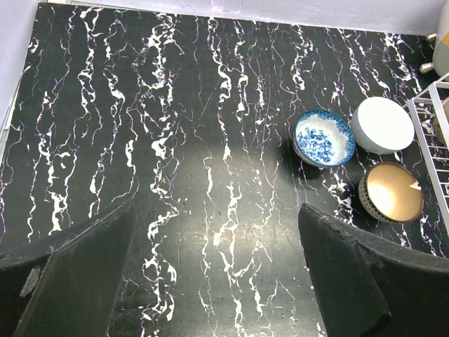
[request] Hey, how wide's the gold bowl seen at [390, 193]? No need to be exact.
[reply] The gold bowl seen at [390, 193]: about 4 in.
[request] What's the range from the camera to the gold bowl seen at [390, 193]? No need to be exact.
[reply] 20 in or so.
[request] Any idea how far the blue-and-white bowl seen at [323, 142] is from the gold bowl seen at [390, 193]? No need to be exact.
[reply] The distance is about 6 in.
